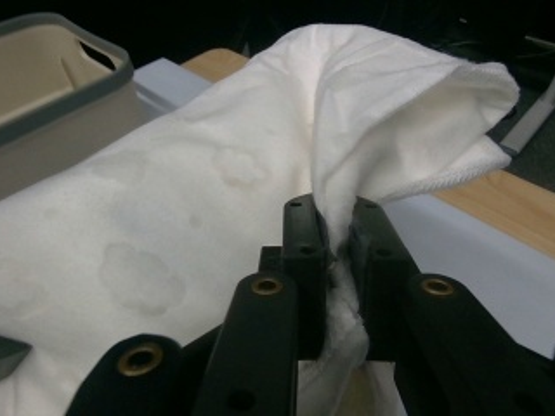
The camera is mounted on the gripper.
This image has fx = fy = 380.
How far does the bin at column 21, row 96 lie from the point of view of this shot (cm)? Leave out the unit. 44.8
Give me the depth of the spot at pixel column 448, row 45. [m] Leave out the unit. 1.749
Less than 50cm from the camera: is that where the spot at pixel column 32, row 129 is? yes
